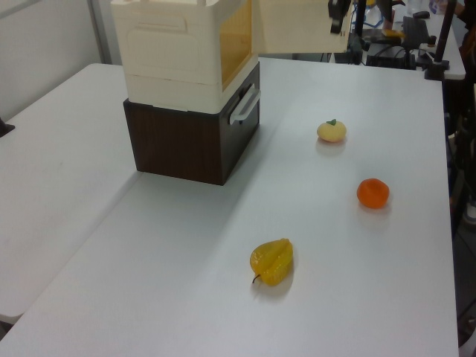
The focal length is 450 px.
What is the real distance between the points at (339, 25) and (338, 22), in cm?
1.1
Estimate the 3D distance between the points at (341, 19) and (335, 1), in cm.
7.7
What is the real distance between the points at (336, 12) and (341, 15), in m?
0.036
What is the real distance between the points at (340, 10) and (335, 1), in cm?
2.9
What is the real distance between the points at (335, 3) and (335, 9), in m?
0.018
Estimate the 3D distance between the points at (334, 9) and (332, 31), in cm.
7.5
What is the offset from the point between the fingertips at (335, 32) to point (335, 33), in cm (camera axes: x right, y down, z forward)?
-0.1, 0.4, -0.6
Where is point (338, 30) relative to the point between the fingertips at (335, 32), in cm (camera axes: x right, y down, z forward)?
0.3, 0.0, -1.2
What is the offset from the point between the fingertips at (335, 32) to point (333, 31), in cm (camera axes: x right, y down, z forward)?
-0.8, 0.2, -1.1
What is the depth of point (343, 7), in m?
1.032
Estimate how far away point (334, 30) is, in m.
1.076
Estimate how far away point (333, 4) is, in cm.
99.3
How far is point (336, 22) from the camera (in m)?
1.064
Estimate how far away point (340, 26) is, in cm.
107.0
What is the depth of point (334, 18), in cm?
105.8
